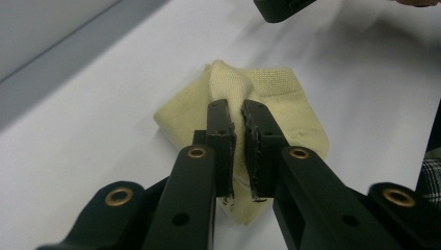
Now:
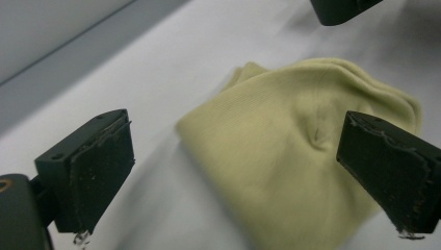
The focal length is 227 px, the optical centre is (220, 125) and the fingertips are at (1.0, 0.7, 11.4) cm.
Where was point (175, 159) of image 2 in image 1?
[155, 142]
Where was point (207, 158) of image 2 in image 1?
[178, 141]
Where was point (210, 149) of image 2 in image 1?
[179, 133]
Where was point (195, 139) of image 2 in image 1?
[167, 125]
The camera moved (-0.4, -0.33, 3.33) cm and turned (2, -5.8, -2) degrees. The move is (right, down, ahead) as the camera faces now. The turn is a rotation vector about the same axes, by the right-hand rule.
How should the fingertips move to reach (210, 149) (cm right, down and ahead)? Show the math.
Match in image 1: (179, 133)
Lens distortion: small
With the camera's turn undone = (179, 133) rotated by (-2, 5.8, 2) degrees = (202, 140)
Shift in y = 140 - 149 = -9 px, too small to triangulate
Depth by eye ≈ 8.9 cm
Right of the camera = (x - centre x) × depth / focal length = (210 - 220) × 8.9 / 227 = -0.4 cm
Down from the camera = (y - centre y) × depth / focal length = (149 - 125) × 8.9 / 227 = 0.9 cm
Offset = (right, down, depth) - fingertips = (-0.4, 0.9, 8.9) - (1.0, 0.7, 11.4) = (-1.4, 0.2, -2.5) cm
Would the fingertips close on that exact spot? yes
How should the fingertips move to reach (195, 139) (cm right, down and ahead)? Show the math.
Match in image 1: (167, 125)
Lens distortion: small
With the camera's turn undone = (167, 125) rotated by (-2, 5.8, 2) degrees = (191, 131)
Shift in y = 131 - 139 = -8 px, too small to triangulate
Depth by eye ≈ 9.1 cm
Right of the camera = (x - centre x) × depth / focal length = (195 - 220) × 9.1 / 227 = -1.0 cm
Down from the camera = (y - centre y) × depth / focal length = (139 - 125) × 9.1 / 227 = 0.6 cm
Offset = (right, down, depth) - fingertips = (-1.0, 0.6, 9.1) - (1.0, 0.7, 11.4) = (-2.0, -0.1, -2.3) cm
Would the fingertips close on that exact spot? yes
